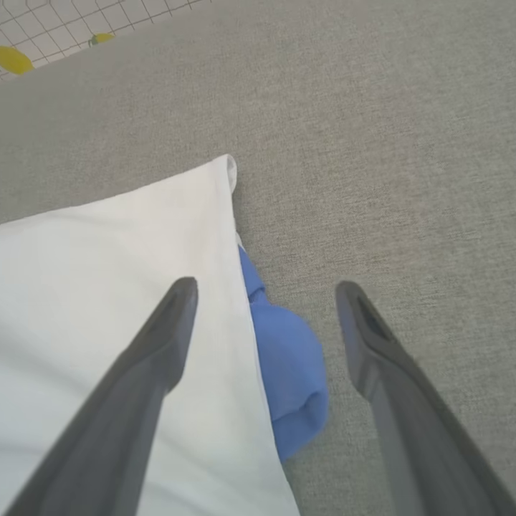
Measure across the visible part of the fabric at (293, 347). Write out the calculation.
True size: about 2.7 cm
Opposite edges: (258, 355), (318, 343)
Apparent size = sqrt((318 - 258)^2 + (355 - 343)^2) = 61 px
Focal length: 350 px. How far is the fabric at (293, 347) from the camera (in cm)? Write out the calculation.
Distance from the camera = focal length * true size / apparent size = 350 * 2.7 / 61 = 15.5 cm
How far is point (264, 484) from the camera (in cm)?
14.3
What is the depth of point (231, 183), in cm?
20.3
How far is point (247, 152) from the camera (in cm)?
22.6
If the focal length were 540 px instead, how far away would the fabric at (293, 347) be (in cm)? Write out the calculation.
Distance from the camera = focal length * true size / apparent size = 540 * 2.7 / 61 = 23.9 cm
